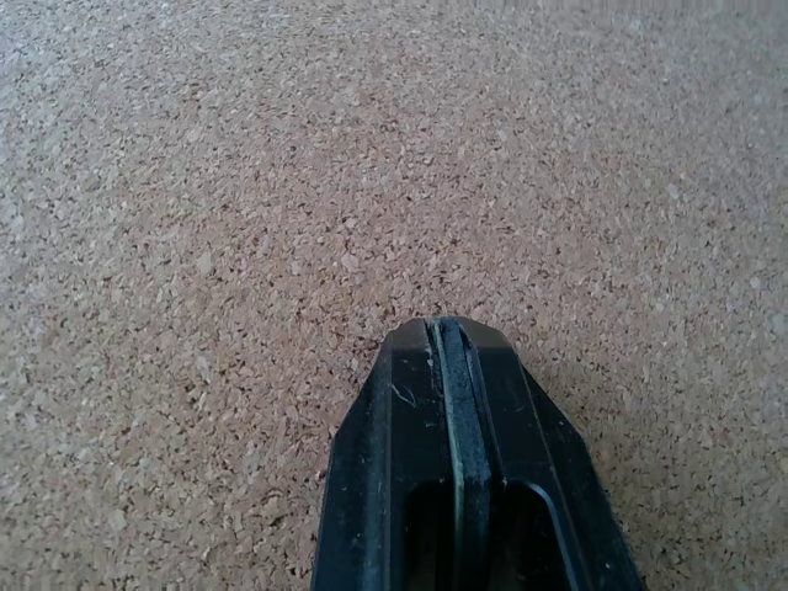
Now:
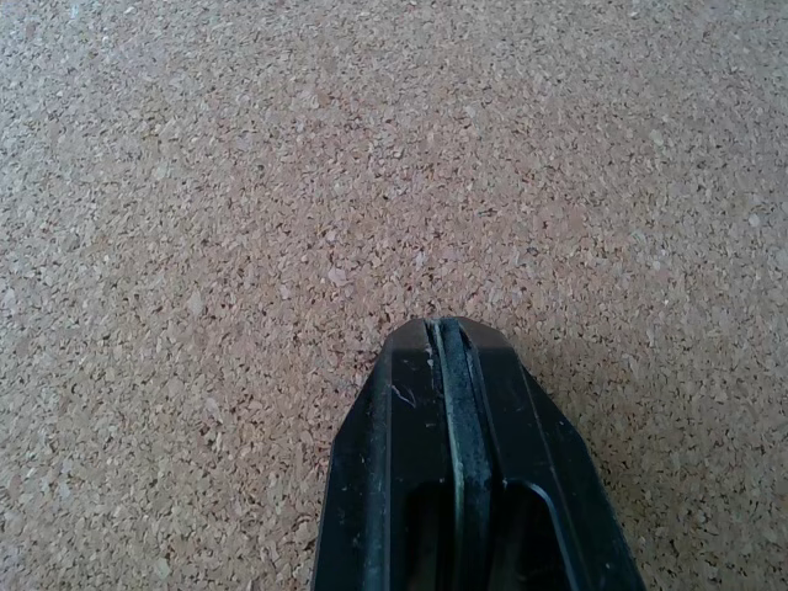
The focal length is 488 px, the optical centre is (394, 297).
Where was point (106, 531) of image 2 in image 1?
[66, 472]
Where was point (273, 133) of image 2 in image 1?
[311, 120]
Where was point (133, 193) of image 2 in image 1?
[163, 149]
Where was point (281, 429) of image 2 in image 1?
[268, 399]
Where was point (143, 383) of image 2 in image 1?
[136, 330]
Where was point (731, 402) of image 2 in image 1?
[716, 449]
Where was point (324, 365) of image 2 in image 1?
[323, 344]
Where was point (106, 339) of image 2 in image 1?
[107, 280]
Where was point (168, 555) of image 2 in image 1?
[126, 508]
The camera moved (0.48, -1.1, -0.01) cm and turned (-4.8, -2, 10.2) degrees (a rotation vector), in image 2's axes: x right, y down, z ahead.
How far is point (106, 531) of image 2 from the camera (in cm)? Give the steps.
In image 1: (66, 472)
Lens distortion: small
With the camera's turn undone = (66, 472) rotated by (4.8, 2, -10.2) degrees = (130, 475)
Shift in y = 475 − 531 = -56 px
Pixels from centre = 475 − 297 = 178 px
Depth = (focal length × move down − pixels from centre × move ahead) ÷ shift = (488 × (-1.1) − 178 × (-0.01)) ÷ (-56) = (-536.8 − (-1.78)) ÷ (-56) = -535.02 ÷ (-56) = 9.6 cm
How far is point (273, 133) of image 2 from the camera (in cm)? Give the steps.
In image 1: (311, 120)
Lens distortion: small
With the camera's turn undone = (311, 120) rotated by (4.8, 2, -10.2) degrees = (291, 90)
Shift in y = 90 − 133 = -43 px
Pixels from centre = 90 − 297 = -207 px
Depth = (focal length × move down − pixels from centre × move ahead) ÷ shift = (488 × (-1.1) − (-207) × (-0.01)) ÷ (-43) = (-536.8 − 2.07) ÷ (-43) = -538.87 ÷ (-43) = 12.5 cm
